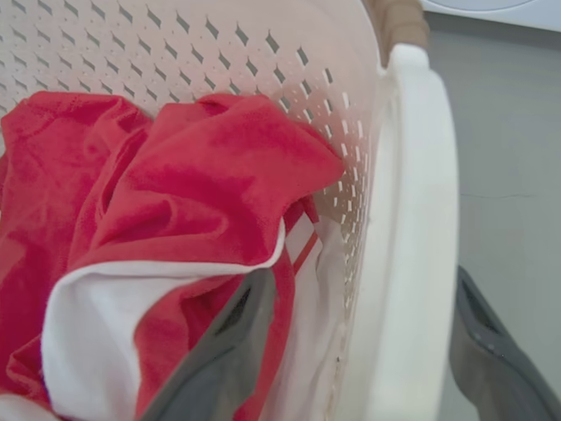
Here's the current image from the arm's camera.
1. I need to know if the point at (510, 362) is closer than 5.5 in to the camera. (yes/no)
Yes.
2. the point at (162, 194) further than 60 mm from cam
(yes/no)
Yes.
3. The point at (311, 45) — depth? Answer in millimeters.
Roughly 140 mm.
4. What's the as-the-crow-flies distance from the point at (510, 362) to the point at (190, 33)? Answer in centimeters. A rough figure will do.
Roughly 16 cm.
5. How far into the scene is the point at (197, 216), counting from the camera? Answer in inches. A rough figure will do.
Roughly 5 in.
